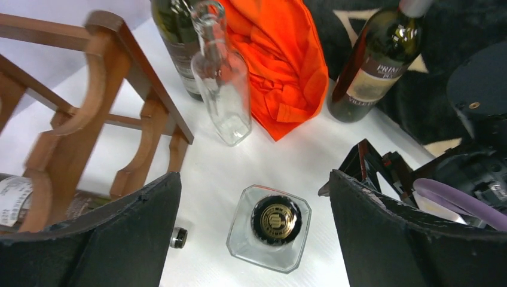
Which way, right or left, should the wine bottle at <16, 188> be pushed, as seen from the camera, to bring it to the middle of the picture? Right.
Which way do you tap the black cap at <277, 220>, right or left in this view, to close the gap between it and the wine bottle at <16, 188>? Left.
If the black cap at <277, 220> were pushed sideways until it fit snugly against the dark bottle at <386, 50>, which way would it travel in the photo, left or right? Right.
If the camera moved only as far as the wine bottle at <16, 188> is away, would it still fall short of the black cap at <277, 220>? No.
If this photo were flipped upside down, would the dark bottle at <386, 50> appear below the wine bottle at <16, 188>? Yes.
